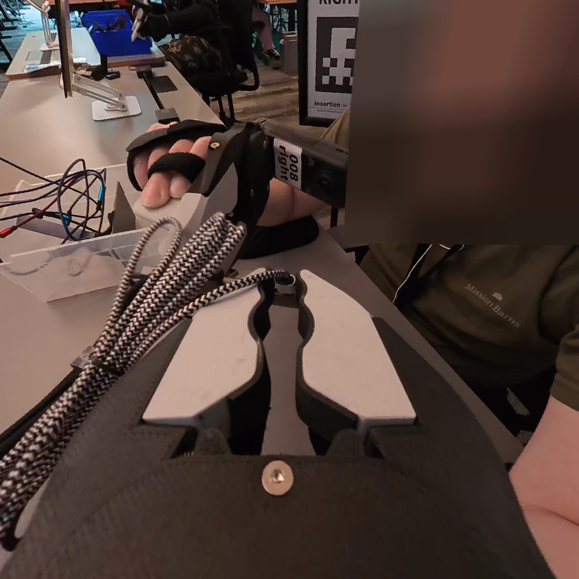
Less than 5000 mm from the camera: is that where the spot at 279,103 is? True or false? True.
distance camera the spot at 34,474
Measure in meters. It's about 0.092 m away.
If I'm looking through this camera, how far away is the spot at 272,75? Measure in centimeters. It's 366.5 cm away.
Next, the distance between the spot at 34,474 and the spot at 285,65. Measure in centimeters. I'd say 468.3 cm.
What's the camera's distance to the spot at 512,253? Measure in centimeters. About 27.0 cm.
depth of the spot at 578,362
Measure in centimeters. I'd say 22.5 cm.
